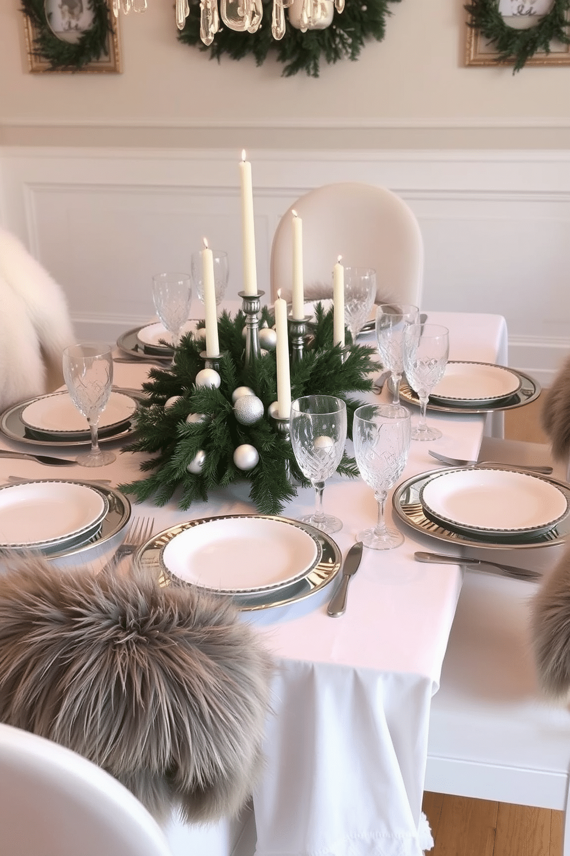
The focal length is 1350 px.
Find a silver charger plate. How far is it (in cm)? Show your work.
Location: (252, 600)
Edge pixels: (136, 554), (336, 574)
Size in pixels = sqrt((336 - 136)^2 + (574 - 554)^2) = 201 px
Real size: about 32.0 cm
Depth = focal length * real size / size in pixels = 1350 * 32.0 / 201 = 214.9 cm
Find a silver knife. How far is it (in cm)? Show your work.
Location: (345, 580)
Edge pixels: (332, 616), (359, 541)
Size in pixels = sqrt((359 - 332)^2 + (616 - 541)^2) = 80 px
Real size: about 12.7 cm
Depth = focal length * real size / size in pixels = 1350 * 12.7 / 80 = 214.3 cm
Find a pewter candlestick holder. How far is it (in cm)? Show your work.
Location: (251, 324)
Edge pixels: (251, 294), (251, 363)
Size in pixels = 363 - 294 = 69 px
Real size: about 12.7 cm
Depth = focal length * real size / size in pixels = 1350 * 12.7 / 69 = 248.5 cm
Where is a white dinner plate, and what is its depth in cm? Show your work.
Location: (241, 554)
Edge pixels: (161, 557), (319, 550)
Size in pixels = sqrt((319 - 161)^2 + (557 - 550)^2) = 158 px
Real size: about 26.2 cm
Depth = focal length * real size / size in pixels = 1350 * 26.2 / 158 = 223.9 cm
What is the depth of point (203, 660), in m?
1.78
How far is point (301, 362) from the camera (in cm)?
256.0
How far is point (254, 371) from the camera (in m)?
2.48
